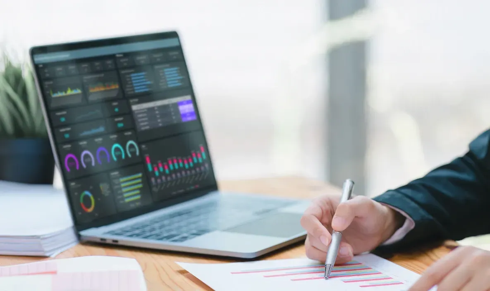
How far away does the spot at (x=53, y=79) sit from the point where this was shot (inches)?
45.9 in
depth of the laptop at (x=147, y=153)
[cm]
124.0 cm
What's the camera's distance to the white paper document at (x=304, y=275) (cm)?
94.2 cm
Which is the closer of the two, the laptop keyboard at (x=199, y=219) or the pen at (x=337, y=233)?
the pen
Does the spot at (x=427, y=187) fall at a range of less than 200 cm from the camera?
yes
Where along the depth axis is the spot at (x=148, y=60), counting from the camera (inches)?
50.4 in
